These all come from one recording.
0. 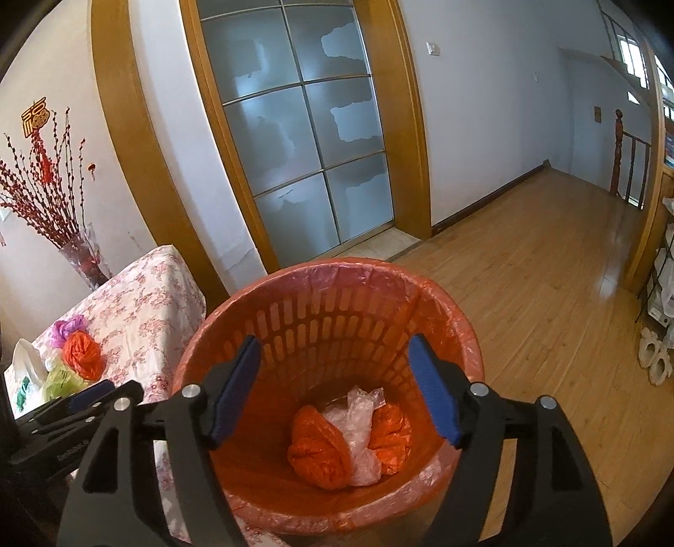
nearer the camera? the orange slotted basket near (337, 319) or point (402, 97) orange slotted basket near (337, 319)
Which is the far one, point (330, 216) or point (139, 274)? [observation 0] point (330, 216)
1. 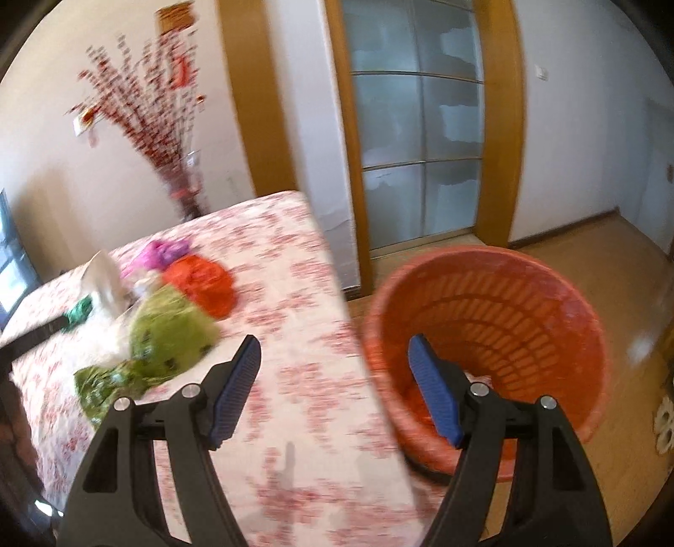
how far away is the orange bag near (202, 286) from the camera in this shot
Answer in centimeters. 24.6
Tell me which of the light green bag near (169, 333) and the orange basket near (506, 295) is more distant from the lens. orange basket
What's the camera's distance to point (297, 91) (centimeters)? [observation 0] 106.4
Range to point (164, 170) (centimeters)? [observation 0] 70.0
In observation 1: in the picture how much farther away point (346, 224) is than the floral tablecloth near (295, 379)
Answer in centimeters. 88.3
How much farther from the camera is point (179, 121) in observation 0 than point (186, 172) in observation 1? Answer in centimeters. 13.2
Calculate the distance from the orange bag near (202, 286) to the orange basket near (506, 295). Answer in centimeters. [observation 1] 38.6
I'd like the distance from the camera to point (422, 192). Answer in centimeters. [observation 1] 140.4
